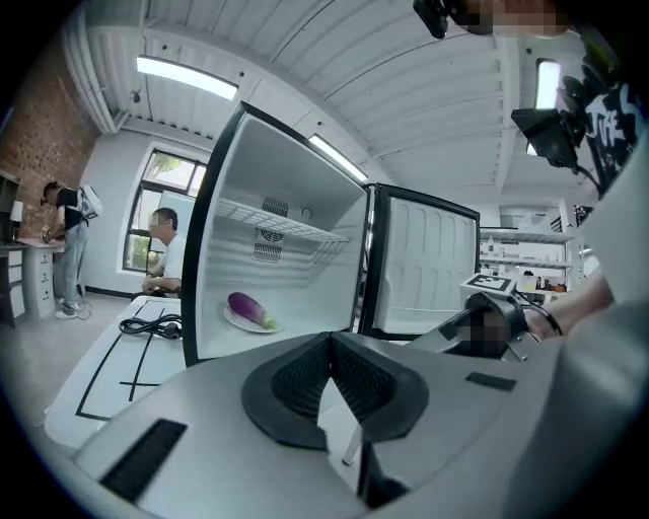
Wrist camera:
eggplant in frame: Yes.
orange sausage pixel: Can't see any orange sausage.
